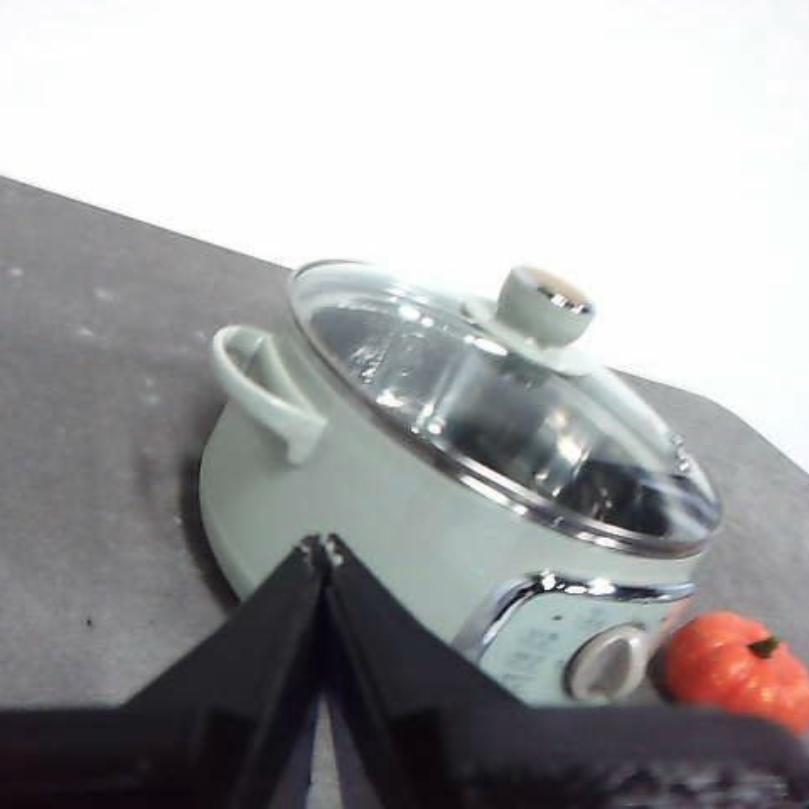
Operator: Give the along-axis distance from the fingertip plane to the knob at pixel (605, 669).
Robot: Approximately 14.8 cm.
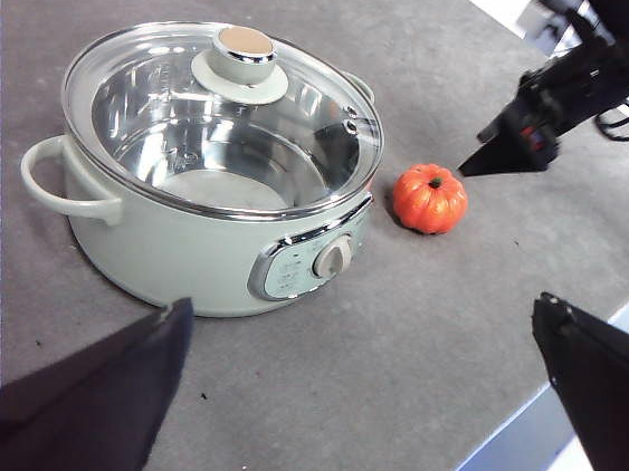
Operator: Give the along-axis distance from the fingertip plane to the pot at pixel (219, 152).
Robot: Approximately 38.9 cm.
